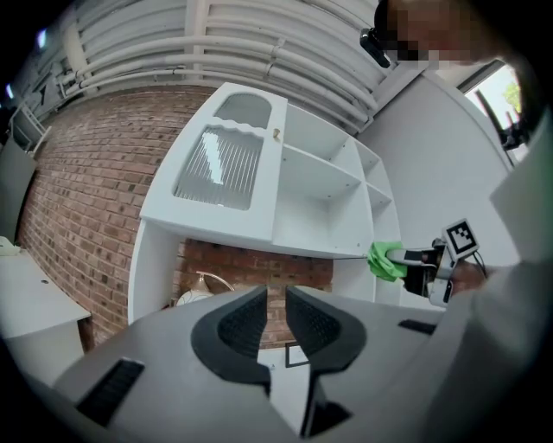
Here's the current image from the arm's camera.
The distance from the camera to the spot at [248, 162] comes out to 33 centimeters.
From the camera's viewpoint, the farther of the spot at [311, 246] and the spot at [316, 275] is the spot at [316, 275].
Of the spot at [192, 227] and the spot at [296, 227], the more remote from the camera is the spot at [296, 227].
